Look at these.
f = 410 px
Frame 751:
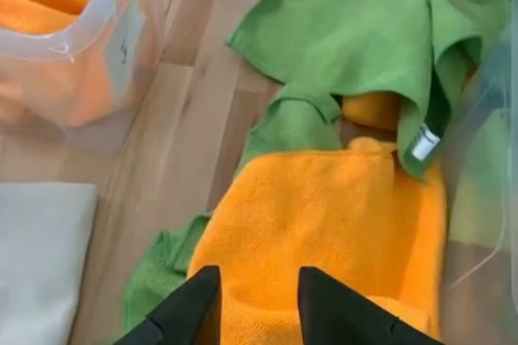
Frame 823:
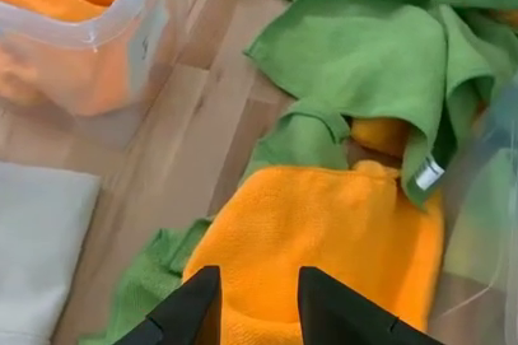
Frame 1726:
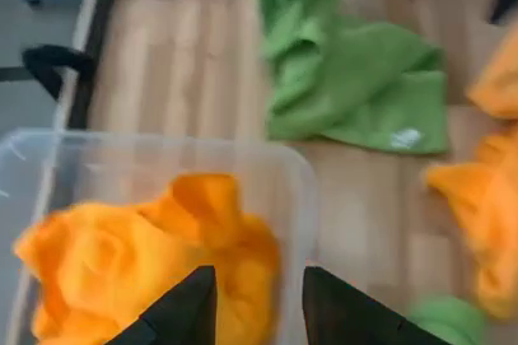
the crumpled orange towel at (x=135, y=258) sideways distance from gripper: left: 7.2 cm
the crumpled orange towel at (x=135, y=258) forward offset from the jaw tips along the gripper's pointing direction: 15.4 cm
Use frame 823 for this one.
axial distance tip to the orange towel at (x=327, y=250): 16.4 cm
